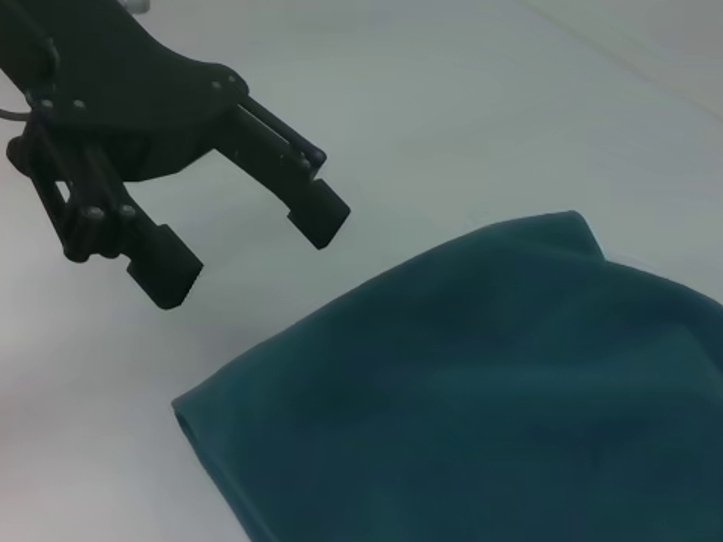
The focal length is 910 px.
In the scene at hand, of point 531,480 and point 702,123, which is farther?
point 702,123

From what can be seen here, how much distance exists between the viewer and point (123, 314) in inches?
18.12

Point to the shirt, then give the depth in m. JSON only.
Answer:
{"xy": [545, 420], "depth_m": 0.385}

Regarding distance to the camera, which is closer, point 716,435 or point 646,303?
point 716,435

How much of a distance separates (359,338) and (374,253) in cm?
7.2

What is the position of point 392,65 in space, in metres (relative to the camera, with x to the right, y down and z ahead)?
(0.023, -0.152, 0.678)

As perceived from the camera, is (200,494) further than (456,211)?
No

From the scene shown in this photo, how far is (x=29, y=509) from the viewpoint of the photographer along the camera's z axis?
1.201ft

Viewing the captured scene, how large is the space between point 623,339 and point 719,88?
0.28 meters

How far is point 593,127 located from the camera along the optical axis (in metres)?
0.59

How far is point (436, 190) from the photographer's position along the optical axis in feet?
1.76

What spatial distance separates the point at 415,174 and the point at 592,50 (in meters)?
0.22

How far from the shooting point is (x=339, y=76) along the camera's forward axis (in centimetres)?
66.7

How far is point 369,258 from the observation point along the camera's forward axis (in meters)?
0.48

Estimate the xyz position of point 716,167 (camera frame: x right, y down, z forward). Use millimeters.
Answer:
(211, -62, 540)

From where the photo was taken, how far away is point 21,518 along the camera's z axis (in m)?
0.36

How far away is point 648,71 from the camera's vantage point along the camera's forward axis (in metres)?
0.65

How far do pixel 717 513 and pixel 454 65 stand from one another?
415mm
